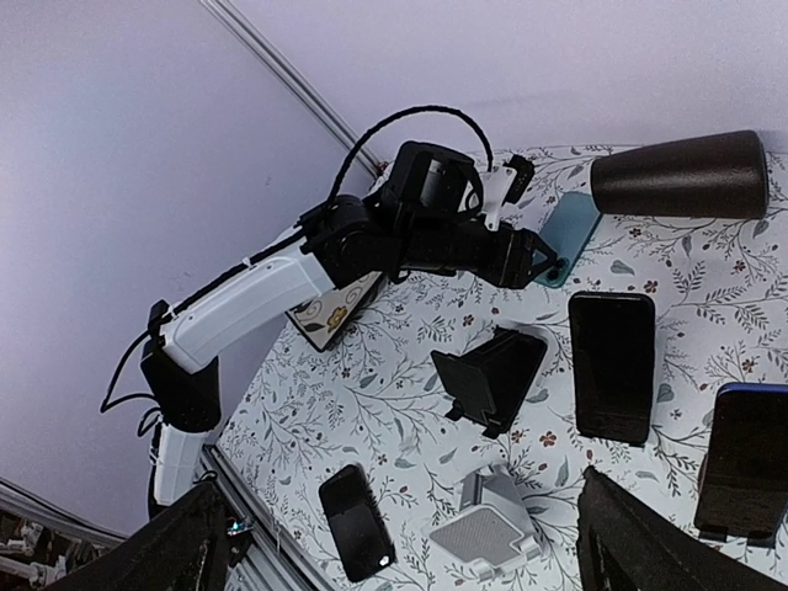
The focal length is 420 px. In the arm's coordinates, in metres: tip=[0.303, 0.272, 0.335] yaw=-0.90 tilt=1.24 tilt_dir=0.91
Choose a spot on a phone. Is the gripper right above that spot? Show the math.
Phone: at (611, 325)
Going straight down, the gripper lands at: (611, 547)
Gap right in the picture ≈ 0.058 m
Gap up in the picture ≈ 0.150 m
Picture right, in the arm's axes = (cos(yaw), sin(yaw)) = (cos(-0.90), sin(-0.90)) = (0.622, -0.783)
Picture up, in the arm's axes = (-sin(yaw), cos(yaw)) = (0.783, 0.622)
Move = gap right × picture right + gap up × picture up = 0.058 × (0.622, -0.783) + 0.150 × (0.783, 0.622) = (0.154, 0.048) m
Goal = tip + move = (0.303, 0.272) + (0.154, 0.048) = (0.457, 0.320) m
Length of the move = √(0.154² + 0.048²) = 0.161 m
Lined up (within 0.02 m)? 0.161 ≥ 0.02, so no
